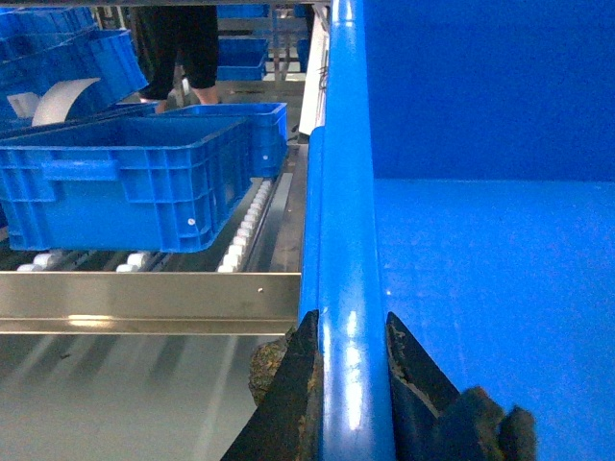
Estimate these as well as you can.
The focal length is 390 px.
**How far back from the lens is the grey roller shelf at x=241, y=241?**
I'd say 72.3 cm.

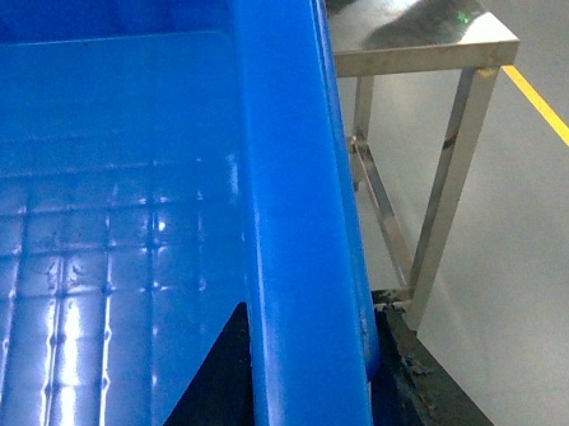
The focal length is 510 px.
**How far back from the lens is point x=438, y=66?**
I'd say 76.7 cm.

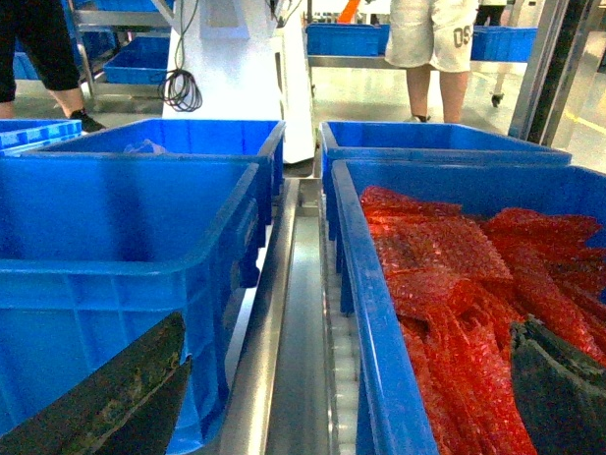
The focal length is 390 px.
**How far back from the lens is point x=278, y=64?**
I'd say 128.2 cm.

